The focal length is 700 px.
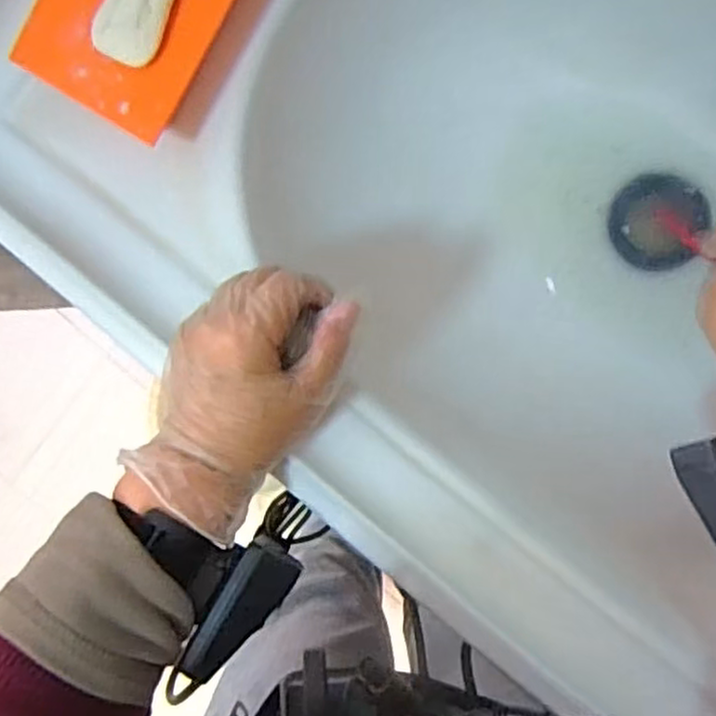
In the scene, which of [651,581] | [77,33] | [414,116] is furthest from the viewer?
[414,116]

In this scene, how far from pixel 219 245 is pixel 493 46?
0.745 feet

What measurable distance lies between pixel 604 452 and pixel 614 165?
0.20 m

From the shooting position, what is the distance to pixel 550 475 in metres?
0.46

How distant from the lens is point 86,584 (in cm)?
29.8

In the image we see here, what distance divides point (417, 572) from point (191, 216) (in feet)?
0.78

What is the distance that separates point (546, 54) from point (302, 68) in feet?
0.56

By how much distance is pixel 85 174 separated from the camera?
0.40m

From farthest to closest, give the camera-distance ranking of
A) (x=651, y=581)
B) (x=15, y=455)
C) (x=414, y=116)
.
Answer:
(x=15, y=455)
(x=414, y=116)
(x=651, y=581)

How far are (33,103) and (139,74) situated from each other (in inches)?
3.18

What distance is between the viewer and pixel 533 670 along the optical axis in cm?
37.6

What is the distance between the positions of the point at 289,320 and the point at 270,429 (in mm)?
54

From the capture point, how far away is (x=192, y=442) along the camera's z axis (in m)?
0.34

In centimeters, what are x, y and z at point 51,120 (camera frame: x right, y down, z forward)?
(-17.9, -13.9, 40.0)

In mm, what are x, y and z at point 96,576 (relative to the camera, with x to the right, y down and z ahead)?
(-112, 93, 300)

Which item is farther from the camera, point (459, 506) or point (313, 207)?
point (313, 207)

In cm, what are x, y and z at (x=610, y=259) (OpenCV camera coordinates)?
(18.0, -7.1, 50.0)

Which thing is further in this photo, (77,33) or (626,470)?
(626,470)

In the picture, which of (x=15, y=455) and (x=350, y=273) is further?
(x=15, y=455)

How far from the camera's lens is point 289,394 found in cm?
33.4

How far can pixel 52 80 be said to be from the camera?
374 millimetres

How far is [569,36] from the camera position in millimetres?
456

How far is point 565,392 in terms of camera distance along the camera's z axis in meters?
0.48
